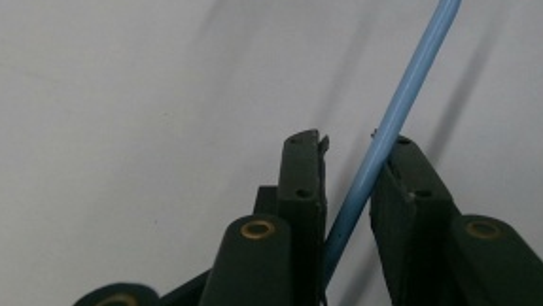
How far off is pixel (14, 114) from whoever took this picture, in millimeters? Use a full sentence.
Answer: From where the picture was taken, pixel (14, 114) is about 173 mm away.
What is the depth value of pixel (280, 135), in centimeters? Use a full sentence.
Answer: Pixel (280, 135) has a depth from the camera of 13.2 cm.
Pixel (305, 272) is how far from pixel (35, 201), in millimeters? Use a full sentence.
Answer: The real-world distance between pixel (35, 201) and pixel (305, 272) is approximately 124 mm.
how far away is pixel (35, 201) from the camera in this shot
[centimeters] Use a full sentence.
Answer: From where the picture was taken, pixel (35, 201) is about 15.8 cm away.
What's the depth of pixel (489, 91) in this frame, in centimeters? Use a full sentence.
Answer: Pixel (489, 91) lies at roughly 11.4 cm from the camera.
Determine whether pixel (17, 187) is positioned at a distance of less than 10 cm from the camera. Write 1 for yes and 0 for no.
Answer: 0
